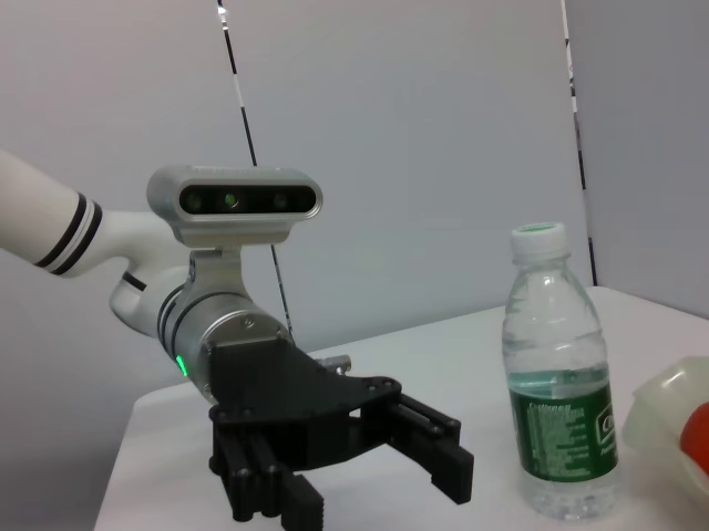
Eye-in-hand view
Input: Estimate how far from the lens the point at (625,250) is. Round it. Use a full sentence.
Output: The camera's distance to the point at (625,250) comes out to 80 cm.
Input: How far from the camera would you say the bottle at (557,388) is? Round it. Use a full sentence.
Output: Along the camera's viewing axis, the bottle at (557,388) is 39 cm out.
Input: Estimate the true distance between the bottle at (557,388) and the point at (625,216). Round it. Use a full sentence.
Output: The point at (625,216) lies at a distance from the bottle at (557,388) of about 46 cm.
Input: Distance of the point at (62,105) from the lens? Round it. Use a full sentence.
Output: The distance from the camera to the point at (62,105) is 73 cm.
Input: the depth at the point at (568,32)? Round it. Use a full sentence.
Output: From the lens, the point at (568,32) is about 81 cm away.
